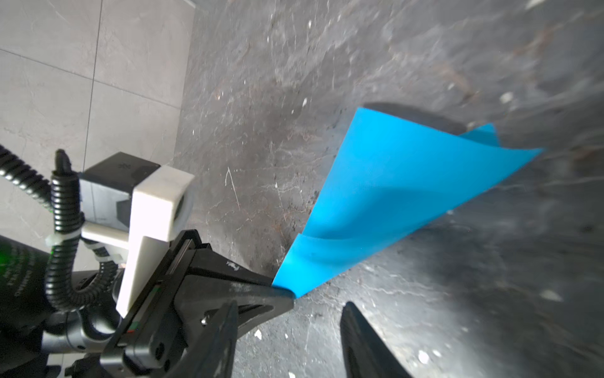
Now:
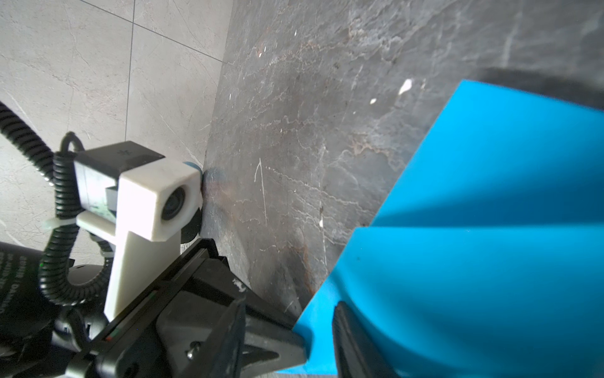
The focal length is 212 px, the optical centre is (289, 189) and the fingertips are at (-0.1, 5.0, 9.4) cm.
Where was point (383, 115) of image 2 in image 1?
[298, 117]
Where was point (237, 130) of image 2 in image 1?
[204, 155]
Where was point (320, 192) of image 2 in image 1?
[273, 168]
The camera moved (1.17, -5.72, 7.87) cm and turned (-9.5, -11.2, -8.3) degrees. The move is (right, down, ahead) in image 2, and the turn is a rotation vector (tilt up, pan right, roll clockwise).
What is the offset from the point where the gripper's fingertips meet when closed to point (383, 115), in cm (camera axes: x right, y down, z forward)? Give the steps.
In image 1: (298, 117)
Lens distortion: small, but non-square pixels can throw off triangulation
Estimated depth: about 10.0 cm
Right of the camera: about 4.4 cm
Down from the camera: about -3.3 cm
Offset = (right, down, depth) - fingertips = (4.4, -3.3, 10.0) - (-0.1, 5.0, 9.4) = (4.5, -8.3, 0.6) cm
Between the fingers? no
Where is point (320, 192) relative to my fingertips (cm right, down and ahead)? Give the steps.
In image 1: (273, 168)
Lens distortion: small
Corrected for the turn = (273, 168) rotated by (9.5, 11.2, 8.3) degrees = (321, 132)
Disparity in y = 132 - 192 = -60 px
Pixels from centre = 132 - 189 = -57 px
Depth = (focal length * move down - pixels from centre * move ahead) / disparity = (212 * (-5.72) - (-57) * 7.87) / (-60) = (-1212.64 - (-448.59)) / (-60) = -764.05 / (-60) = 12.7 cm
Right of the camera = (x - centre x) * depth / focal length = (320 - 289) * 12.7 / 212 = 1.9 cm
Down from the camera = (y - centre y) * depth / focal length = (192 - 189) * 12.7 / 212 = 0.2 cm
Offset = (right, down, depth) - fingertips = (1.9, 0.2, 12.7) - (-0.1, 5.0, 9.4) = (2.0, -4.8, 3.3) cm
Between the fingers? no
